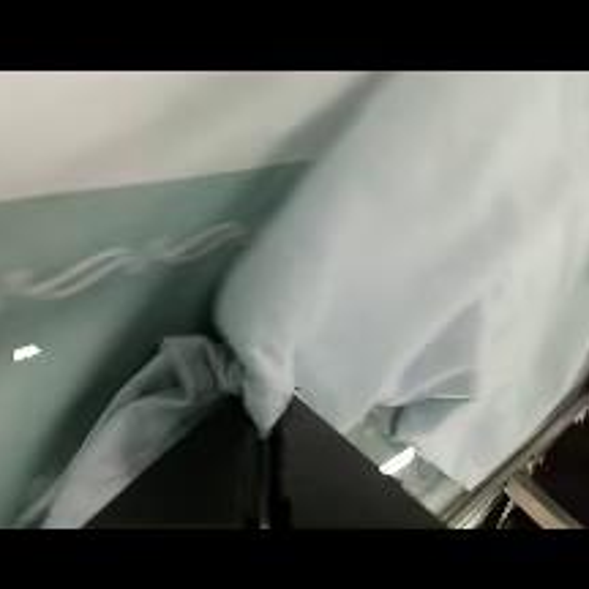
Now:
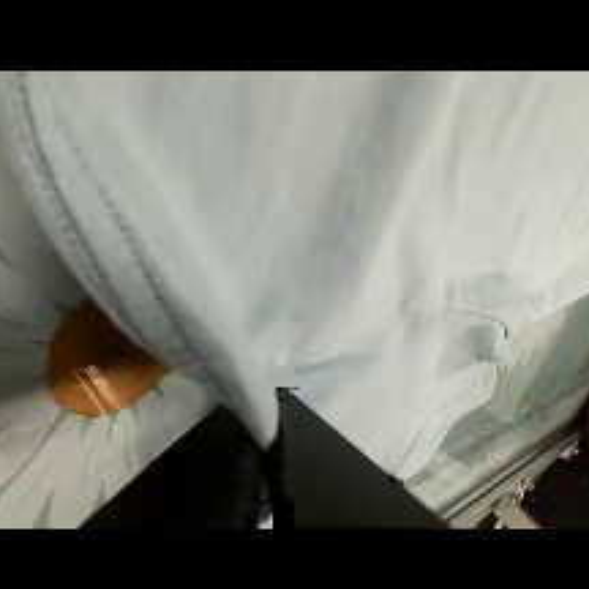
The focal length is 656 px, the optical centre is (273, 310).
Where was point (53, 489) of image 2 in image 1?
out of view
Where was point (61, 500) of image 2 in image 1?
out of view
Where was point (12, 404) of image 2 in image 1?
out of view
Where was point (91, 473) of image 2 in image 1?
out of view
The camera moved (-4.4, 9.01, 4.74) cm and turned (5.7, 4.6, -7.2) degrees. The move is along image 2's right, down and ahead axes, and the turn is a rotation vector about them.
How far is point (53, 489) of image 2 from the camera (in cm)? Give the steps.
Match in image 1: out of view, so can't triangulate
Depth ≈ 16.3 cm
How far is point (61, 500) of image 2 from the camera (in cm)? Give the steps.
Match in image 1: out of view, so can't triangulate
Depth ≈ 16.7 cm
